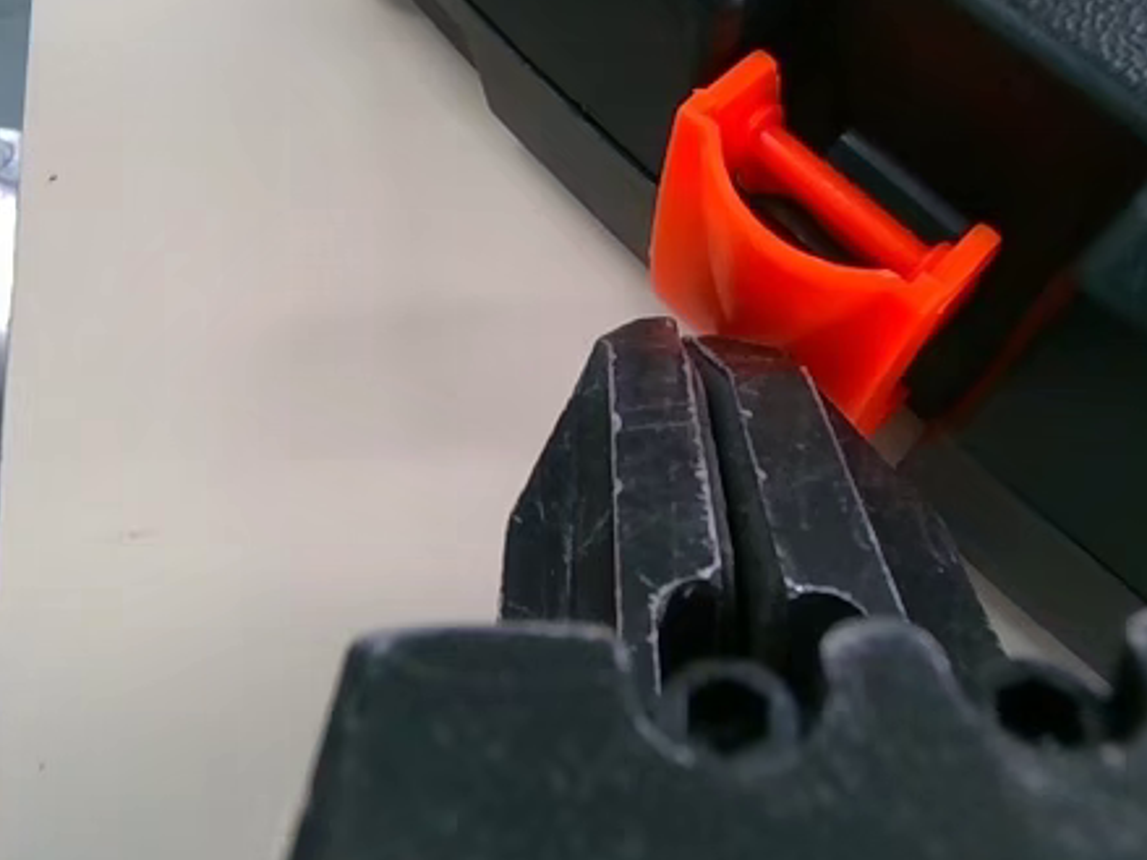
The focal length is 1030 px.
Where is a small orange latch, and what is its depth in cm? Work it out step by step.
Position in the image: (853, 322)
Endpoints: (669, 143), (926, 342)
Size in the image = √((926 - 669)² + (342 - 143)²) = 325 px
Physical size ≈ 2.9 cm
Depth = focal length · physical size / size in the image = 1030 · 2.9 / 325 = 9.2 cm
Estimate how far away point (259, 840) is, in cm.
10.7
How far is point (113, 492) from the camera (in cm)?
12.7
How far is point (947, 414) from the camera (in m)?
0.10
